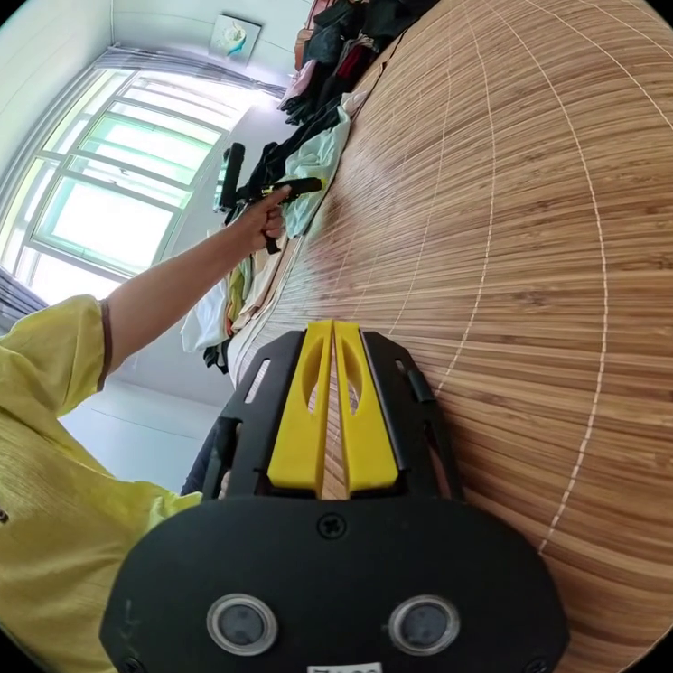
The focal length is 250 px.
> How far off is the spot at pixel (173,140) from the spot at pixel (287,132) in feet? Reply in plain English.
The distance is about 3.8 ft.
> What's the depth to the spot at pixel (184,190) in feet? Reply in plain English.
Depth: 5.9 ft.
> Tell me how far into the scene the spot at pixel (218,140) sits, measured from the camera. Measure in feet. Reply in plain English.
Around 6.1 ft.
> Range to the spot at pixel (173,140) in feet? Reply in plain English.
Roughly 5.6 ft.
